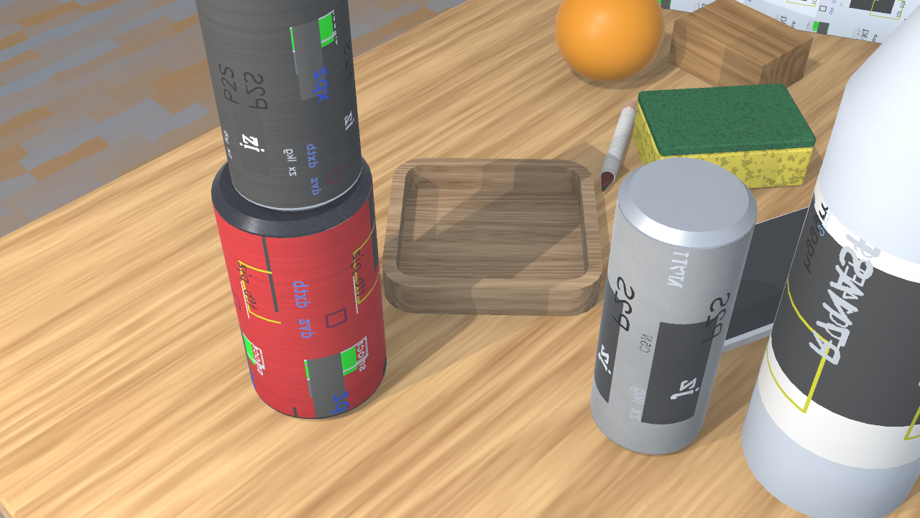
Prompt: the depth at the sponge at <728, 131>? Answer in a sentence.
Response: The camera's distance to the sponge at <728, 131> comes out to 58.1 centimetres.

Prompt: need distance the sponge at <728, 131> to the surface at <96, 115>
Answer in a sentence.
Response: The actual distance between the sponge at <728, 131> and the surface at <96, 115> is close to 165.4 centimetres.

Prompt: what depth is the tray at <492, 237> at
Answer in a sentence.
Response: The camera sees the tray at <492, 237> at a depth of 56.3 centimetres.

Prompt: Judging by depth only, is the surface at <918, 319> nearer to the viewer than the can at <306, 297>?
Response: Yes.

Prompt: How far does the surface at <650, 200> lie from the point of view of this shot? Answer in a sentence.
Response: From the viewpoint of this photo, the surface at <650, 200> is 38.1 centimetres away.

Prompt: Taking depth into account, what's the distance between the can at <306, 297> and the tray at <492, 237>? Answer in a sentence.
Response: The estimated distance from the tray at <492, 237> to the can at <306, 297> is 17.1 centimetres.

Prompt: whats closer to the camera the surface at <307, 273> or the surface at <669, 0>
Answer in a sentence.
Response: Of the surface at <307, 273> and the surface at <669, 0>, the one in front from the camera's view is the surface at <307, 273>.

Prompt: In three-dimensional space, how far apart are the surface at <7, 292> and the surface at <650, 200>? Answer in a sentence.
Response: The vector from the surface at <7, 292> to the surface at <650, 200> has a length of 35.2 centimetres.

